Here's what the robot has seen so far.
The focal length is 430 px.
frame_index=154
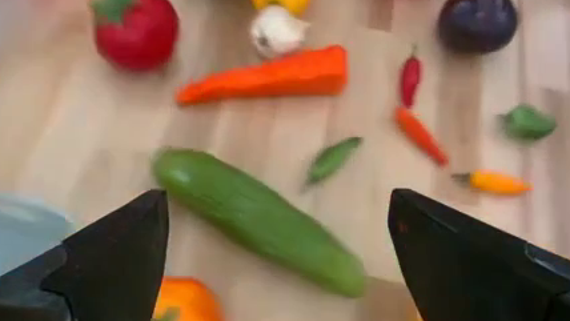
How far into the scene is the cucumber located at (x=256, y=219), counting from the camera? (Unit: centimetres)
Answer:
roughly 28.9cm
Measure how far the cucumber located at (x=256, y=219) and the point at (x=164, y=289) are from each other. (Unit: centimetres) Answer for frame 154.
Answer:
roughly 7.5cm
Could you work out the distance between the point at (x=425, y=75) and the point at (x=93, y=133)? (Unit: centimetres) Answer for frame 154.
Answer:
roughly 29.4cm
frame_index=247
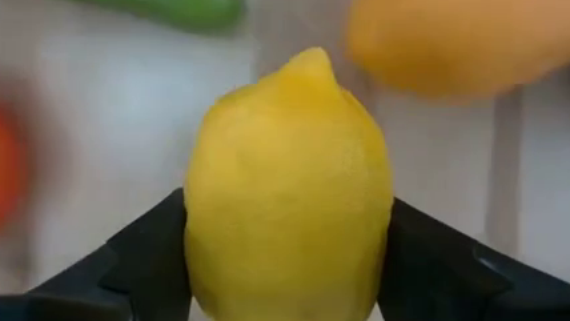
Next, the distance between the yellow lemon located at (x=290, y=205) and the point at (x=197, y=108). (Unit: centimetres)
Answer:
roughly 9.6cm
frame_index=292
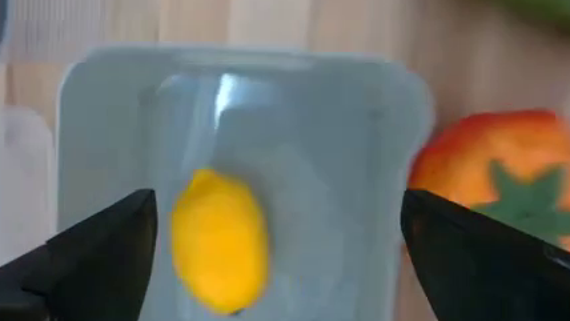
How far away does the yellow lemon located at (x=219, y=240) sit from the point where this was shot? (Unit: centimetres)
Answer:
roughly 20.3cm
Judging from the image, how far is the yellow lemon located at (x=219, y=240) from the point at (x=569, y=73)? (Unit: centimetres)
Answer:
roughly 19.2cm
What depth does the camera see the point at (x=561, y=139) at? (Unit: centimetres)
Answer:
roughly 18.4cm
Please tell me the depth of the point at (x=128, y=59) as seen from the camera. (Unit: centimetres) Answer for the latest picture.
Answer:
roughly 16.9cm
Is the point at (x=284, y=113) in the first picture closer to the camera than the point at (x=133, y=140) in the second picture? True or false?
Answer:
false
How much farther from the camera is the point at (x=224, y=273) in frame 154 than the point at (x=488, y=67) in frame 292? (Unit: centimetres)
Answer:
7.9cm
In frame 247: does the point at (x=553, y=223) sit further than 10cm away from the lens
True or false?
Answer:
true
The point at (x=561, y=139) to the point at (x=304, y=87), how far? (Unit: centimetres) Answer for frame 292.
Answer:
roughly 11.5cm
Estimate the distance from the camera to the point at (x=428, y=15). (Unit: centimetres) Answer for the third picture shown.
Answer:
roughly 22.5cm
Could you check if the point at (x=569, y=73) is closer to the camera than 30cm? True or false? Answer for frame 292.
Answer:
true
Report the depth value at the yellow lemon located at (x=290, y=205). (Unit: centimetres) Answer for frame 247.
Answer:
roughly 8.4cm
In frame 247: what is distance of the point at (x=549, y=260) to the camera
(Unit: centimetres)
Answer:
roughly 17.7cm
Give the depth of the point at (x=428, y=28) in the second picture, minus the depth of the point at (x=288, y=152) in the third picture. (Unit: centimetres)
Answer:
-11.3cm
